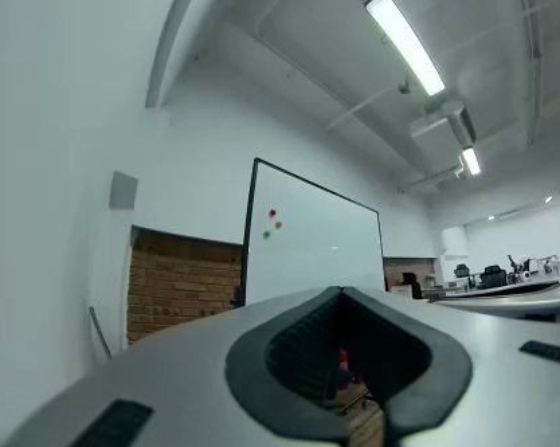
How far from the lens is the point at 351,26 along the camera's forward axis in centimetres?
122.3

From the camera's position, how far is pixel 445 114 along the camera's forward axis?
62.13 inches

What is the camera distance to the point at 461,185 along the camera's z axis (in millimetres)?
3481

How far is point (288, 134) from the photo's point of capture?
2059 mm

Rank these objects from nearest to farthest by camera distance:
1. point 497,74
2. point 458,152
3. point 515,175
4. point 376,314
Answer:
point 376,314 → point 497,74 → point 458,152 → point 515,175

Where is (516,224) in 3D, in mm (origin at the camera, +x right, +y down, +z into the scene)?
(5543, 317, 2809)

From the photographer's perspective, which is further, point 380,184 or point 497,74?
point 380,184

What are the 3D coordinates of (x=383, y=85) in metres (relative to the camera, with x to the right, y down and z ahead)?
(1.112, -1.587, 1.762)

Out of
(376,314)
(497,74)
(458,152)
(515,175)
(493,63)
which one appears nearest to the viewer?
(376,314)

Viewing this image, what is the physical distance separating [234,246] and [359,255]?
3.155 ft

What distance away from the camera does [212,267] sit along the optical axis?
157.6 centimetres

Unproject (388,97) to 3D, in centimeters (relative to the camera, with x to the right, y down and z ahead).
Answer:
(126.2, -154.2, 191.0)

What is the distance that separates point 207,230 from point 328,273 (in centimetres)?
89.9

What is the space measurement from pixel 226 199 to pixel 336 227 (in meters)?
0.876

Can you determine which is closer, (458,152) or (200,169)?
(200,169)

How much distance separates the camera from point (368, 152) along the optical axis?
2.857 meters

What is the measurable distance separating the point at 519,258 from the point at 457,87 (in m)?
4.531

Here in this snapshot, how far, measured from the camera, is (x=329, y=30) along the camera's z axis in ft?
4.326

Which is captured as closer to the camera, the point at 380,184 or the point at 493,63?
the point at 493,63

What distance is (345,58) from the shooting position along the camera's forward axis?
1.564m

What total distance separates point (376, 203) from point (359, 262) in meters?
1.917

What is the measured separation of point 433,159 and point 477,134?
1161 mm

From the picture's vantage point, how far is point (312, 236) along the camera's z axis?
1.060m
